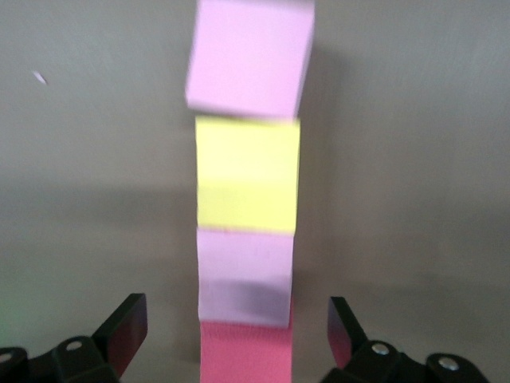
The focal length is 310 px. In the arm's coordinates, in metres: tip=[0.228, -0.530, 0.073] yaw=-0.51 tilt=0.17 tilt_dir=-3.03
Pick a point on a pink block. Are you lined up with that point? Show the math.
Pink block: pixel (252, 44)
Going straight down, the gripper lands at: (245, 290)
Offset right in the picture ~ 0.007 m
Offset up in the picture ~ 0.138 m
Picture right, in the arm's axes = (cos(yaw), sin(yaw)) = (cos(-0.51), sin(-0.51)) = (0.873, -0.488)
Picture up, in the arm's axes = (-sin(yaw), cos(yaw)) = (0.488, 0.873)
Move = offset right * picture right + offset up * picture up = 0.007 * (0.873, -0.488) + 0.138 * (0.488, 0.873) = (0.073, 0.117) m
New position = tip + move = (0.228, -0.530) + (0.073, 0.117) = (0.301, -0.413) m
Length of the move = sqrt(0.073**2 + 0.117**2) = 0.138 m
Lined up (within 0.02 m)? 0.138 >= 0.02, so no
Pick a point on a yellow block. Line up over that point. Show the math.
Yellow block: pixel (247, 159)
Going straight down, the gripper lands at: (245, 290)
Offset right in the picture ~ 0.003 m
Offset up in the picture ~ 0.078 m
Picture right, in the arm's axes = (cos(yaw), sin(yaw)) = (cos(-0.51), sin(-0.51)) = (0.873, -0.488)
Picture up, in the arm's axes = (-sin(yaw), cos(yaw)) = (0.488, 0.873)
Move = offset right * picture right + offset up * picture up = 0.003 * (0.873, -0.488) + 0.078 * (0.488, 0.873) = (0.041, 0.067) m
New position = tip + move = (0.228, -0.530) + (0.041, 0.067) = (0.269, -0.463) m
Length of the move = sqrt(0.041**2 + 0.067**2) = 0.079 m
Lined up already (within 0.02 m)? 0.079 >= 0.02, so no
